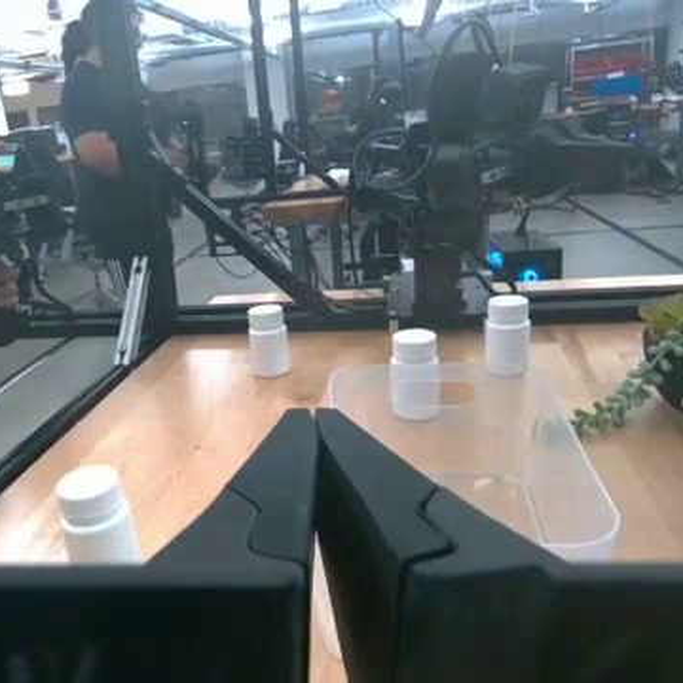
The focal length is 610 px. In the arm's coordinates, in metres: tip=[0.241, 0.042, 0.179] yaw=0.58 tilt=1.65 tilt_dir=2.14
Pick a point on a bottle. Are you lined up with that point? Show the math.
Bottle: at (95, 509)
Where the gripper would land if lowered straight down: below the picture
Gap right in the picture ≈ -0.114 m
Gap up in the picture ≈ 0.196 m
Picture right, in the arm's axes = (cos(yaw), sin(yaw)) = (cos(0.58), sin(0.58)) = (0.836, 0.548)
Picture up, in the arm's axes = (-sin(yaw), cos(yaw)) = (-0.548, 0.836)
Move = gap right × picture right + gap up × picture up = -0.114 × (0.836, 0.548) + 0.196 × (-0.548, 0.836) = (-0.203, 0.101) m
Target = tip + move = (0.241, 0.042) + (-0.203, 0.101) = (0.038, 0.143) m
Length of the move = √((-0.203)² + 0.101²) = 0.227 m
Lined up (within 0.02 m)? 0.227 ≥ 0.02, so no
